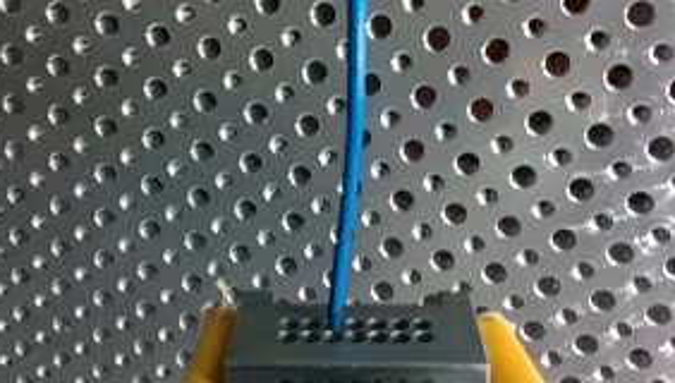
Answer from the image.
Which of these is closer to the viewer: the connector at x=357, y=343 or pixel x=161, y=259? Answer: the connector at x=357, y=343
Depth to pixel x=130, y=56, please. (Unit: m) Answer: roughly 0.277 metres
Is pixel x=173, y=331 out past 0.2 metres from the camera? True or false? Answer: true
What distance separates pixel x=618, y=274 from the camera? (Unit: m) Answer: roughly 0.261 metres
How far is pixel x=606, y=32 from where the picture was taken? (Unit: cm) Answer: roughly 23.4 centimetres
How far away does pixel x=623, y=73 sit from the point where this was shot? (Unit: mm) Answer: roughly 240 millimetres
